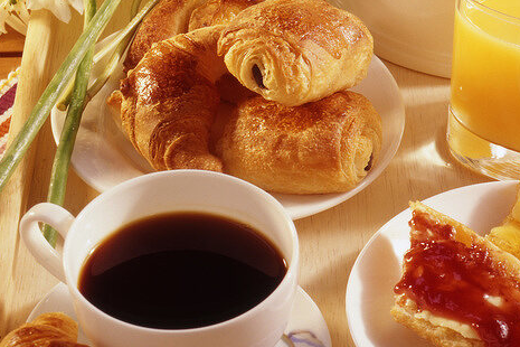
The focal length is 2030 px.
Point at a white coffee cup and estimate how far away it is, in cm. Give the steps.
Pixel: (170, 345)
Edge pixels: (32, 206), (281, 335)
Size in the image = sqrt((281 - 32)**2 + (335 - 206)**2) = 280 px
True size ~ 10.9 cm
Depth = focal length * true size / size in the image = 2030 * 10.9 / 280 = 79.0 cm
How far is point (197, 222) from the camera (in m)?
0.823
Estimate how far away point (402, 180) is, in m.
0.935
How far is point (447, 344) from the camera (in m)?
0.814
